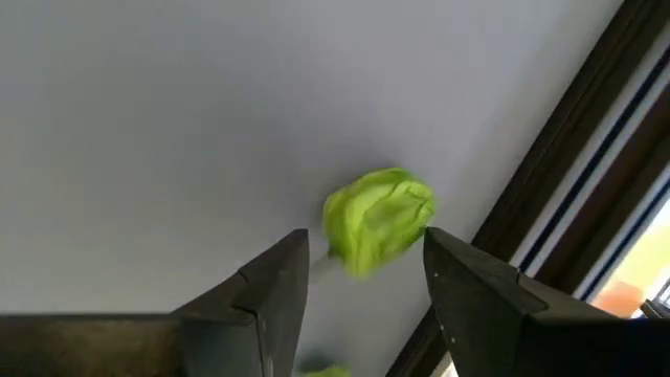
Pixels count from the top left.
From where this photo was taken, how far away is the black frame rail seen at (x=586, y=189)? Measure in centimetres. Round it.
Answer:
around 15 centimetres
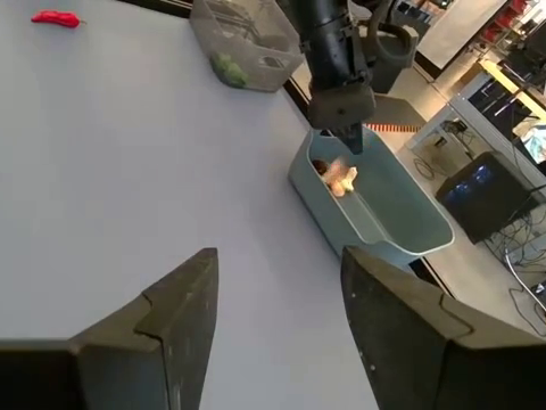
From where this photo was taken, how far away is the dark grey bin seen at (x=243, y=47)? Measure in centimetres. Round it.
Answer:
around 53 centimetres
